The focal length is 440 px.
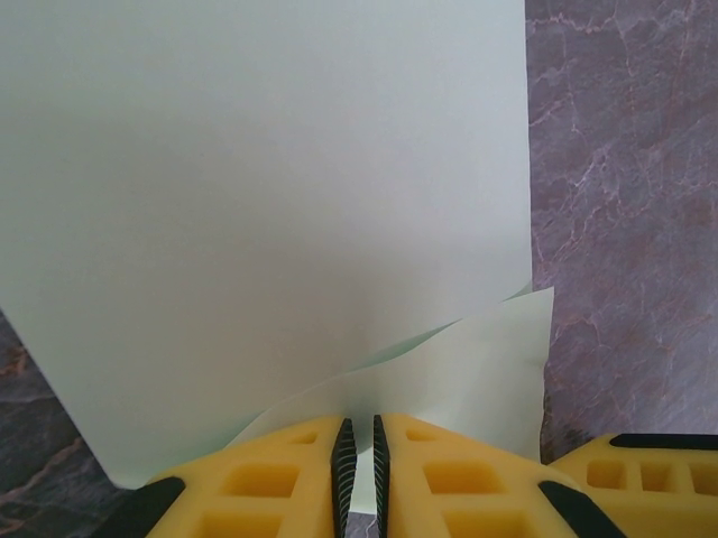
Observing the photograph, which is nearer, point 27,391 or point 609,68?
point 27,391

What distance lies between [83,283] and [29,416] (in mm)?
21

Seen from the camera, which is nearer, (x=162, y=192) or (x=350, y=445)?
(x=162, y=192)

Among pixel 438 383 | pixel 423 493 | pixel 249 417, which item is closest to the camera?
pixel 423 493

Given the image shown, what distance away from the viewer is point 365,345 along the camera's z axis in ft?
0.295

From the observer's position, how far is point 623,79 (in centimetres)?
11.0

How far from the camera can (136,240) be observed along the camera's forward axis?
0.209 feet

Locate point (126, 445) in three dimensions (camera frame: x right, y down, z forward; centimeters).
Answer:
(-3.7, 2.8, 7.0)

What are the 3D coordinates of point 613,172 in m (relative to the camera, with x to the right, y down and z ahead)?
(0.070, -0.026, 0.118)

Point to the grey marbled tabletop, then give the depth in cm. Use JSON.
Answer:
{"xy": [628, 168], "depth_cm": 12.1}

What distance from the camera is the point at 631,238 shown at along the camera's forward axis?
0.131 m

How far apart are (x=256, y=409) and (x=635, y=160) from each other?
0.390 ft

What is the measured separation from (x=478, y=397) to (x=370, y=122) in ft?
0.240

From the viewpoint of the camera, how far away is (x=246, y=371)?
0.078 metres

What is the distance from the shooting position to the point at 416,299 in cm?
9.4

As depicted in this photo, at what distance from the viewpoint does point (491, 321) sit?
0.107m

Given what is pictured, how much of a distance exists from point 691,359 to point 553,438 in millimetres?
86

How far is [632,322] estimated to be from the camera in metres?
0.144
